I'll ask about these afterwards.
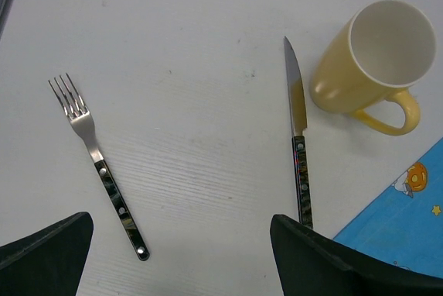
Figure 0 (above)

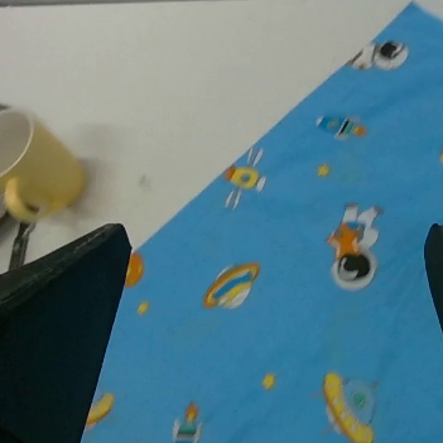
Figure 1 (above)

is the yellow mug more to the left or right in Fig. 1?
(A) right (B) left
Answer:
B
